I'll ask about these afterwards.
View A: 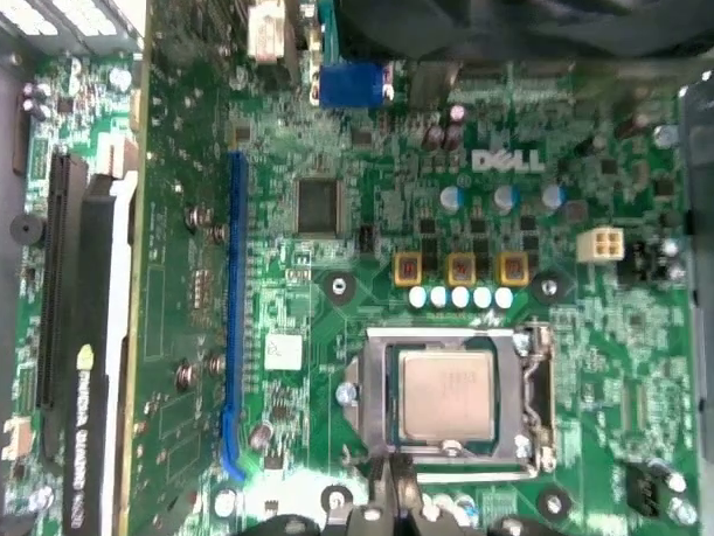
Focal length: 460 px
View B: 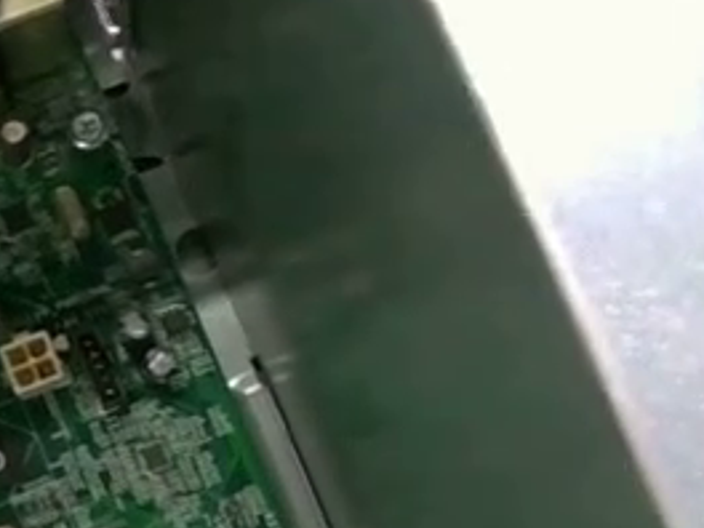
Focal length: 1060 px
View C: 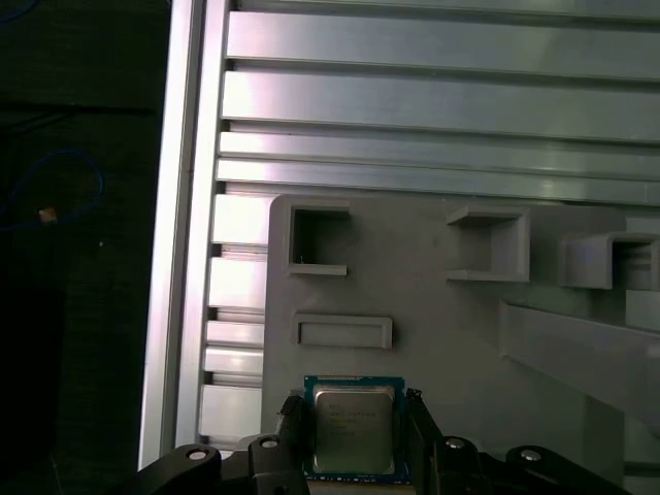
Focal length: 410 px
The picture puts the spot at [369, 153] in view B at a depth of 107mm.
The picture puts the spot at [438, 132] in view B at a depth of 88mm.
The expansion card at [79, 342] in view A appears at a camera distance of 95mm.
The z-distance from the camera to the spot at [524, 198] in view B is 79mm.
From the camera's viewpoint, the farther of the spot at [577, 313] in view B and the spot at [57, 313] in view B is the spot at [57, 313] in view B.
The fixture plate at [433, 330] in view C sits 247mm from the camera.
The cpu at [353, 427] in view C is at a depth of 145mm.
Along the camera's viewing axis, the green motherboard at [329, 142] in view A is 171mm out.
